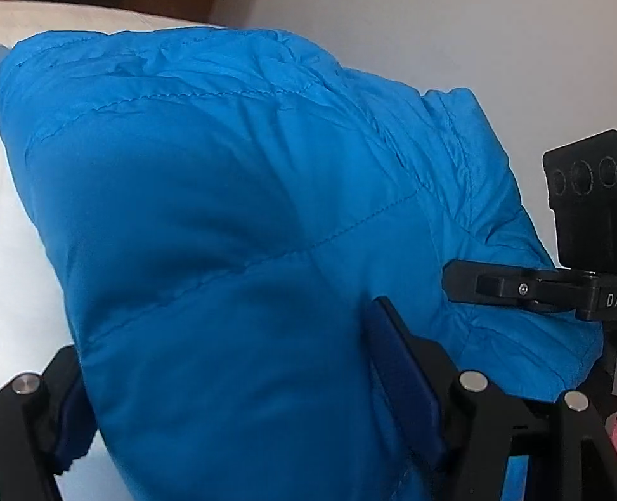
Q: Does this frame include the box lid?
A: nope
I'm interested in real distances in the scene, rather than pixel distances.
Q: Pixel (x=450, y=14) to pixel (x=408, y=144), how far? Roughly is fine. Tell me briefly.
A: Close to 47 inches.
